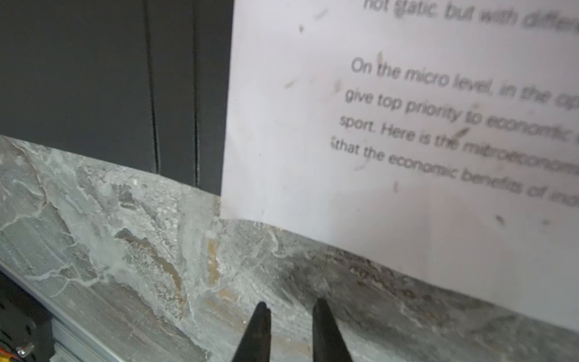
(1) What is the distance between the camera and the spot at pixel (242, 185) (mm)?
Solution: 92 millimetres from the camera.
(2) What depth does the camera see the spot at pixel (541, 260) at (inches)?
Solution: Maybe 2.6 inches.
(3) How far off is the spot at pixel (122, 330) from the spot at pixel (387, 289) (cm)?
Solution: Around 16.8 centimetres, point to point.
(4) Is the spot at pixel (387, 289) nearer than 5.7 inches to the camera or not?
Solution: yes
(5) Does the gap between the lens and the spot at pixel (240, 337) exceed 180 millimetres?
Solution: no
